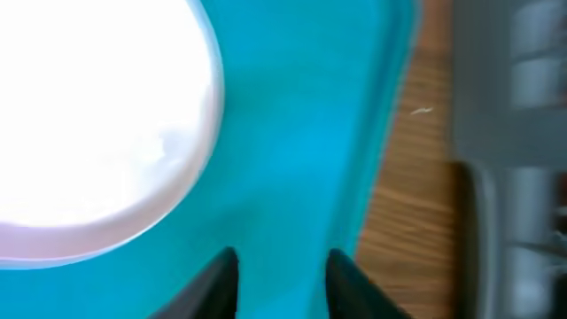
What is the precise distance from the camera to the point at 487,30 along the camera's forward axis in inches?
8.80

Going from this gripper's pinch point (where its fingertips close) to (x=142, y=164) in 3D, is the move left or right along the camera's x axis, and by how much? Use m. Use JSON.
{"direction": "left", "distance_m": 0.082}

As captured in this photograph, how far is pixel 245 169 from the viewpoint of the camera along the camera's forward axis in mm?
192

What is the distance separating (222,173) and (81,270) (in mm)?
106

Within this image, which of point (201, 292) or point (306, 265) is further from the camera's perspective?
point (306, 265)

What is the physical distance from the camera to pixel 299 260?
0.679ft

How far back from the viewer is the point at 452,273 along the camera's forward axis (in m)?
0.241

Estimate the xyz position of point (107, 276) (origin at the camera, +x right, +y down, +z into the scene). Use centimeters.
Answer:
(-11.0, 7.5, 18.0)

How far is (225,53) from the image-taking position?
0.181m

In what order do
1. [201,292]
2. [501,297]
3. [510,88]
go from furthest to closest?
[510,88]
[501,297]
[201,292]

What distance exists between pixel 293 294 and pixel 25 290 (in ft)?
0.552

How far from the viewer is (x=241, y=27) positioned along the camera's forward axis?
0.182m

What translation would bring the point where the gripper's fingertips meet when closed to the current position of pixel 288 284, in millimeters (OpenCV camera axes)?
(6, 57, 113)

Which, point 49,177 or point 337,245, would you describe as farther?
point 337,245

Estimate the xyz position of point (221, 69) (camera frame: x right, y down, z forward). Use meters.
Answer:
(-0.038, -0.056, 0.181)

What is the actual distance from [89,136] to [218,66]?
0.087 metres

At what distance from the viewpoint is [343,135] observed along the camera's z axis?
0.204 m

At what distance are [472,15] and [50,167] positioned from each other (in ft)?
1.019

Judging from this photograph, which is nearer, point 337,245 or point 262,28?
point 262,28

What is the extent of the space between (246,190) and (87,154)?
0.319 feet

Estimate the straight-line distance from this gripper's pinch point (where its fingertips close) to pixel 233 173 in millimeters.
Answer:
104

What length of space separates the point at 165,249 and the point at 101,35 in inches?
5.28

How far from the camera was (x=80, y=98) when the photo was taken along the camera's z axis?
0.540ft

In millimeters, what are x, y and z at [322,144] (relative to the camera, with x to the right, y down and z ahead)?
(29, -9, 202)

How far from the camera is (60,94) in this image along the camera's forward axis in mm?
163

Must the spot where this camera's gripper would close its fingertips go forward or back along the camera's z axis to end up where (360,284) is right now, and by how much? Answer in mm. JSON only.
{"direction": "back", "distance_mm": 27}

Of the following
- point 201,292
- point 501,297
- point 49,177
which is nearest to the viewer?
point 201,292
